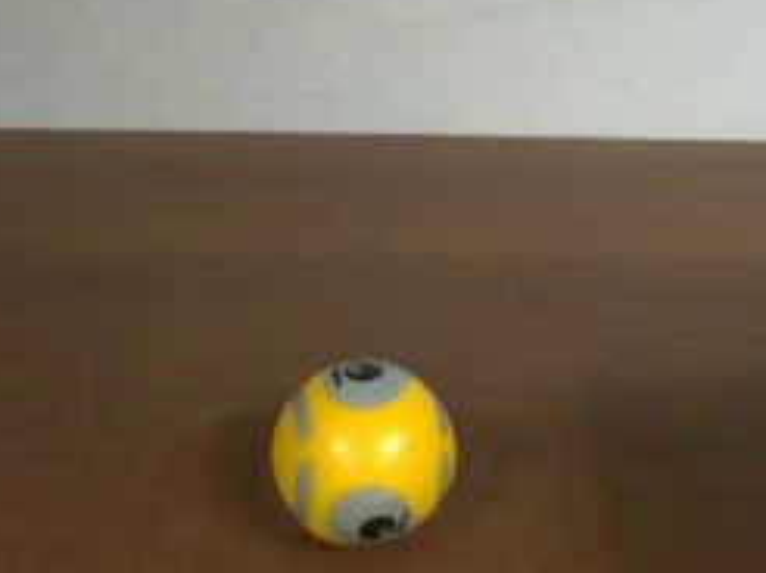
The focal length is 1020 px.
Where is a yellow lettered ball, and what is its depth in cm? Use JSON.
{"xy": [362, 449], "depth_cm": 30.5}
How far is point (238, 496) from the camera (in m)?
0.35
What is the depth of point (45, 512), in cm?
33.8
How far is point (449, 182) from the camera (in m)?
0.57
